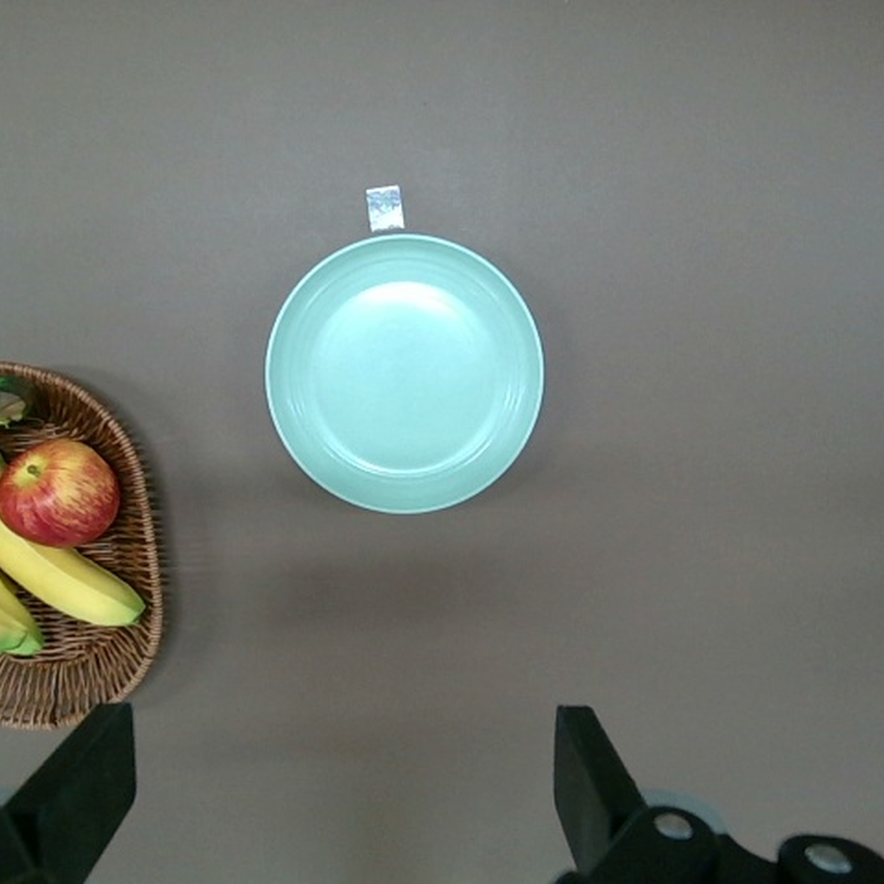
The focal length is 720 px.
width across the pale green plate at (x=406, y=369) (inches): 7.9
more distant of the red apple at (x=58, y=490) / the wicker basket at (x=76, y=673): wicker basket
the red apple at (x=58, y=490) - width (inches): 3.1
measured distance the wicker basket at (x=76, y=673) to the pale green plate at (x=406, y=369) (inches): 13.9
